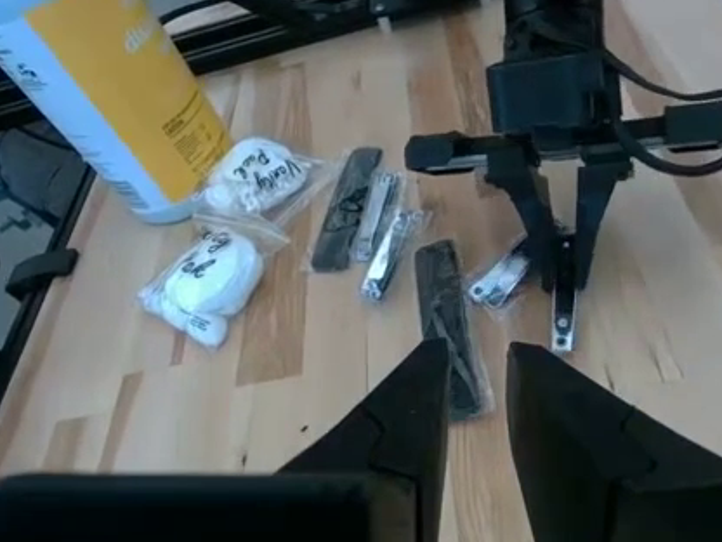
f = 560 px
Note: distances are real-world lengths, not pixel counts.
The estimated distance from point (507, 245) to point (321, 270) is 13.3 centimeters.
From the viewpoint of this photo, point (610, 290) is 32.8 centimeters away.
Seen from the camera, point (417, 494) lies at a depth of 6.1 centimeters.
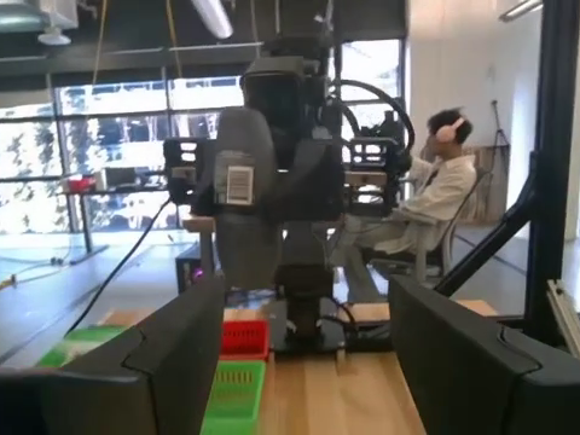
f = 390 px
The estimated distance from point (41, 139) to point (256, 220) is 523.2 centimeters.
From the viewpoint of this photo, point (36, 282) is 368.5 centimeters away.
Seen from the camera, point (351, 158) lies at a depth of 28.4 centimeters.
